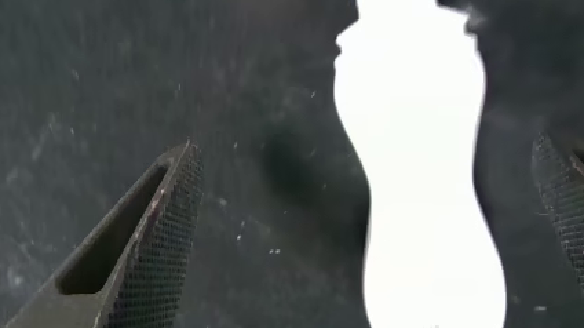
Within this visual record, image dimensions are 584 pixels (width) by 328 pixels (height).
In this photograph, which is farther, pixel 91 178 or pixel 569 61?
pixel 91 178

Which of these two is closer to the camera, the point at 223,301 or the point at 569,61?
the point at 569,61

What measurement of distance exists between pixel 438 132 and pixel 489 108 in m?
0.041

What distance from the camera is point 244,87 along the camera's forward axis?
153mm

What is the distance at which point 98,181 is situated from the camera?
0.172 m

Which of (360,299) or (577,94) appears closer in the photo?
(577,94)

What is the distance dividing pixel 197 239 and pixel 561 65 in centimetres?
14.5

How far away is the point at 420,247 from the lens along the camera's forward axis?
0.432ft

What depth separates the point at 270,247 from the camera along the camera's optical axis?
175mm

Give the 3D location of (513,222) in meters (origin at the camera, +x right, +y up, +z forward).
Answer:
(0.084, -0.022, 0.161)

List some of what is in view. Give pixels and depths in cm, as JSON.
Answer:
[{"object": "bottle", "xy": [430, 234], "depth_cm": 13.0}]

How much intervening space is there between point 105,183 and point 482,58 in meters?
0.142

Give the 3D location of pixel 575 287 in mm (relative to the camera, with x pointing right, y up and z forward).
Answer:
(114, -50, 169)

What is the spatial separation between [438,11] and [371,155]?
0.141 ft

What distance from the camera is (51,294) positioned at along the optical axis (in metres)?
0.078

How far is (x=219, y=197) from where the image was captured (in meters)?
0.169

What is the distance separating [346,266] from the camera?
0.175 m

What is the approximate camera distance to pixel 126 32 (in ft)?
0.494
